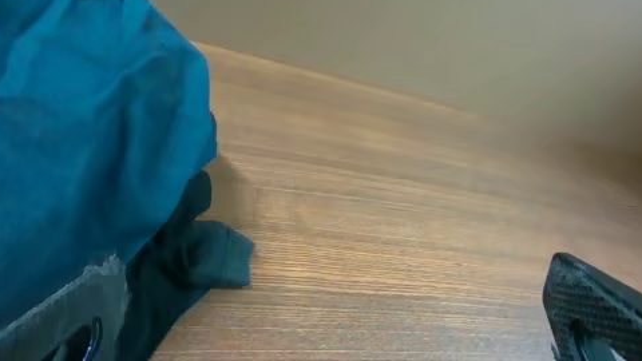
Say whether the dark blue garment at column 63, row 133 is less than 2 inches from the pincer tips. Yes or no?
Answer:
No.
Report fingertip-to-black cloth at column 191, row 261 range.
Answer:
The black cloth at column 191, row 261 is 8.1 inches away.
